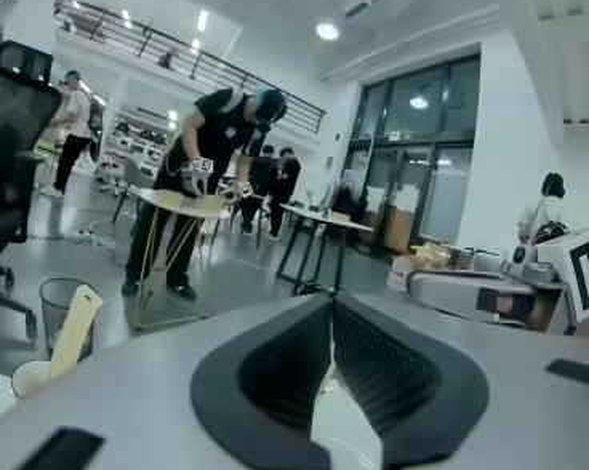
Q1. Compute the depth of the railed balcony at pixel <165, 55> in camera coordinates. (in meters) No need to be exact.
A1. about 4.6m

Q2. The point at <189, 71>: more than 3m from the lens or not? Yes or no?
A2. yes

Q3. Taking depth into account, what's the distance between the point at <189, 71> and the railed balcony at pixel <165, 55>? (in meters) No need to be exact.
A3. about 0.7m

